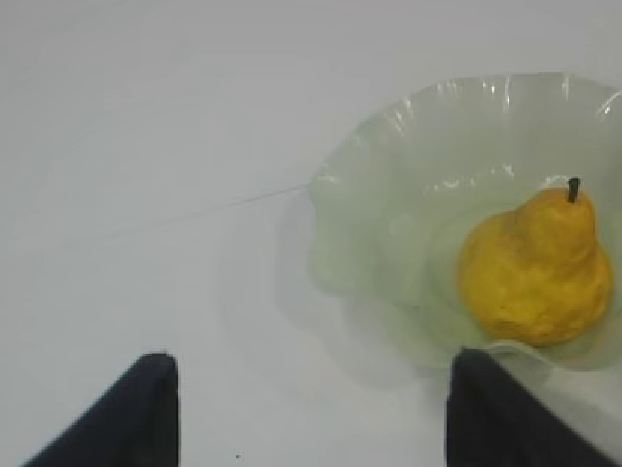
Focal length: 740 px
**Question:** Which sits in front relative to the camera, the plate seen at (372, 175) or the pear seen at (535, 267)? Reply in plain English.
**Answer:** Comparing the plate seen at (372, 175) and the pear seen at (535, 267), the smaller distance from the camera belongs to the pear.

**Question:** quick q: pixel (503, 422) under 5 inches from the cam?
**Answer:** yes

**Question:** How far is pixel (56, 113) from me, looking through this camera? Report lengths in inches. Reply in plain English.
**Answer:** The camera sees pixel (56, 113) at a depth of 25.1 inches.

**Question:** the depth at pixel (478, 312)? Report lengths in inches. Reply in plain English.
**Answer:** The picture puts pixel (478, 312) at a depth of 14.5 inches.

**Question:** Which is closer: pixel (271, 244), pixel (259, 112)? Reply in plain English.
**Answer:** Of pixel (271, 244) and pixel (259, 112), the one in front from the camera's view is pixel (271, 244).

